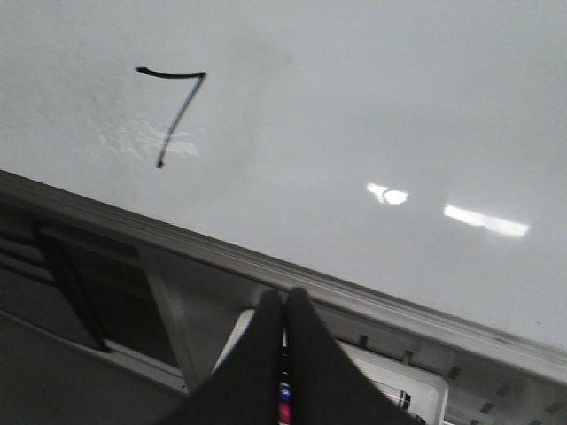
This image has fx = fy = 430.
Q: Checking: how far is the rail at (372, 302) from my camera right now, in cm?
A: I'd estimate 27.3 cm.
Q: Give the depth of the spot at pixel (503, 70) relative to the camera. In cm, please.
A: Somewhere near 24.3 cm.
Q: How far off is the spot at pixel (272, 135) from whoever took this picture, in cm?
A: Its depth is about 28.8 cm.
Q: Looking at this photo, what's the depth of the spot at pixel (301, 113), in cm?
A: It's roughly 28.0 cm from the lens.
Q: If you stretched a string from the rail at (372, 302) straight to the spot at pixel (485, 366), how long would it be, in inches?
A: The distance is about 3.0 in.
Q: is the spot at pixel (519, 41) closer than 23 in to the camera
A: Yes.
